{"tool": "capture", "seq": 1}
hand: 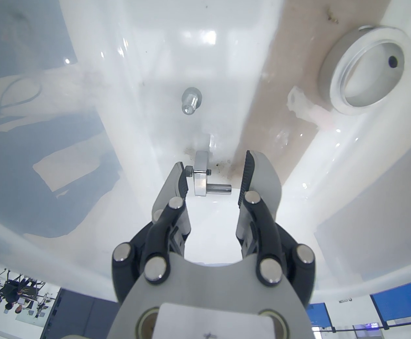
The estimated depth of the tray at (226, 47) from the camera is eighty-two millimetres.
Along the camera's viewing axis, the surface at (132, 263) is sixty-seven millimetres out.
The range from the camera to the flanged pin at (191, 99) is ninety-two millimetres.
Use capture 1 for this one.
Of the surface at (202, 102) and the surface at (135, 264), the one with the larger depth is the surface at (202, 102).
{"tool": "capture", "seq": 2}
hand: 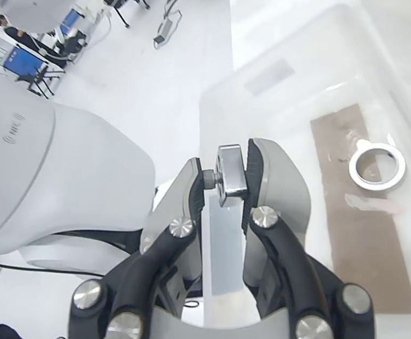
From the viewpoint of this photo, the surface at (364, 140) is two hundred seventy-two millimetres away.
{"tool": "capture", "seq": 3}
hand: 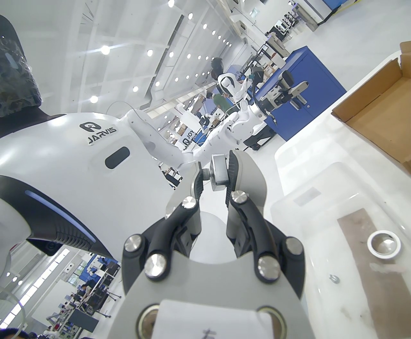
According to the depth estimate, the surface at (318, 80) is one thousand two hundred twelve millimetres from the camera.
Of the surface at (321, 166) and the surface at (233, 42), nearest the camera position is the surface at (321, 166).
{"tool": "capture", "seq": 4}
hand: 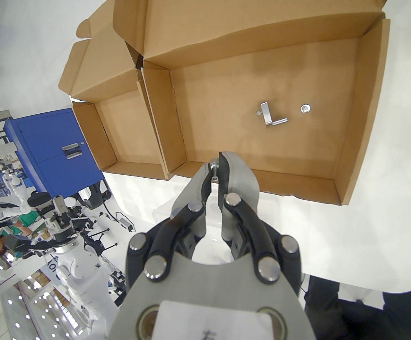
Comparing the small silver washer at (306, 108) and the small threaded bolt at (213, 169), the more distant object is the small silver washer.
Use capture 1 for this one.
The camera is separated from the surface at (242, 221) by eighty-six millimetres.
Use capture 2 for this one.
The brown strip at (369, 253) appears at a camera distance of two hundred thirty-three millimetres.
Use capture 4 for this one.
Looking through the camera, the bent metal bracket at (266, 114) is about two hundred thirty-seven millimetres away.
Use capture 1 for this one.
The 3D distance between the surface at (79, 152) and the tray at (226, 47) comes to one hundred forty-two millimetres.
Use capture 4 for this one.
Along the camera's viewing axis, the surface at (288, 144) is two hundred sixty-one millimetres out.
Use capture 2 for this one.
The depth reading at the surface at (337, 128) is two hundred ninety-six millimetres.
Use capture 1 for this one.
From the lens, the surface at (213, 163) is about one hundred forty-six millimetres away.
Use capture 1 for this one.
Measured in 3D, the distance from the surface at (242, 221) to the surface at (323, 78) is ninety-eight millimetres.
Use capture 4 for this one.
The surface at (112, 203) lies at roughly two thousand three hundred ninety-one millimetres from the camera.
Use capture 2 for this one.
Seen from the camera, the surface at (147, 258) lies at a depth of seventy-nine millimetres.
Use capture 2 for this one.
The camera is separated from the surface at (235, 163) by one hundred twenty-two millimetres.
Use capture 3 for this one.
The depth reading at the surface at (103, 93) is three thousand eight hundred fifteen millimetres.
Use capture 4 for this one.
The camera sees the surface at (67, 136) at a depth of one thousand eighty-five millimetres.
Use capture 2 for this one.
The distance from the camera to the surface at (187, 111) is one thousand eight hundred eighteen millimetres.
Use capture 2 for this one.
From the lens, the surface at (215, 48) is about one thousand eight hundred ninety-seven millimetres away.
